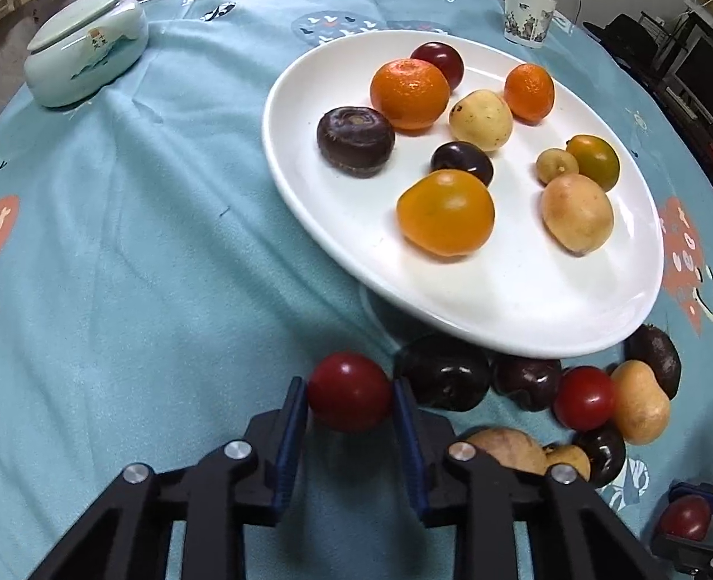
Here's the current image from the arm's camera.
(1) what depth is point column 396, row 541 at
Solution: Looks like 109 mm.
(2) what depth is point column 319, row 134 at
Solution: Looks like 161 mm.
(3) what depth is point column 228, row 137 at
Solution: Looks like 184 mm.
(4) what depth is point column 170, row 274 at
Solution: Looks like 145 mm.
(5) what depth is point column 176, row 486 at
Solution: Looks like 65 mm.
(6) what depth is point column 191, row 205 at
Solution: Looks like 155 mm.
